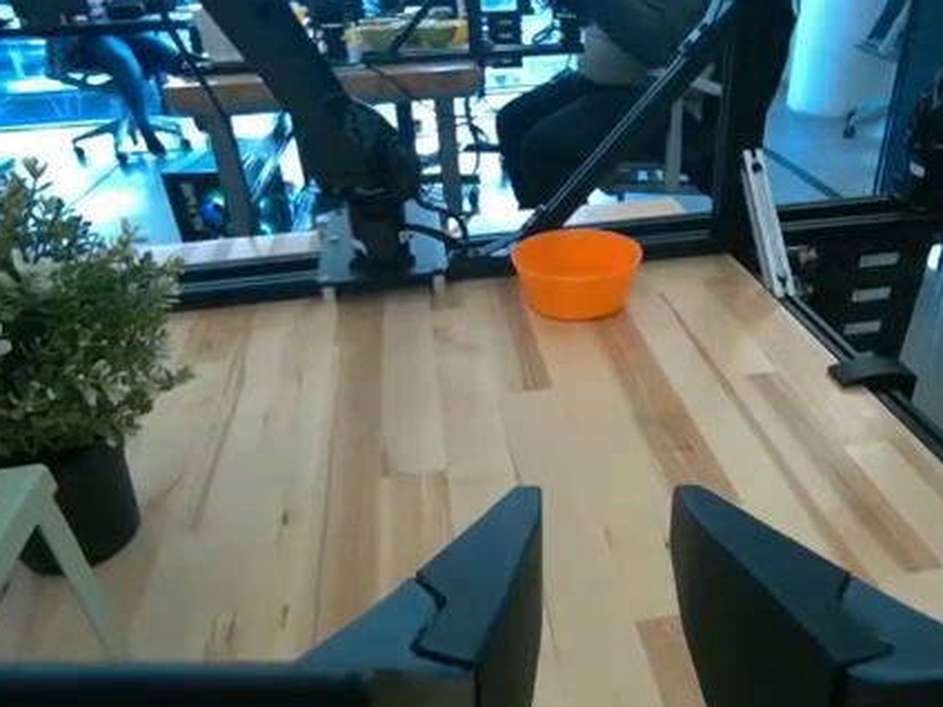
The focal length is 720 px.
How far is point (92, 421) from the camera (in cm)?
33.9
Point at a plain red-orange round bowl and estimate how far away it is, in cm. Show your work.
Location: (588, 283)
Edge pixels: (519, 274), (634, 274)
Span in the image = 634 - 519 = 115 px
Physical span ≈ 10.3 cm
Depth = focal length · physical span / span in the image = 720 · 10.3 / 115 = 64.5 cm
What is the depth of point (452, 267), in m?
0.728
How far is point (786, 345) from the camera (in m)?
0.603
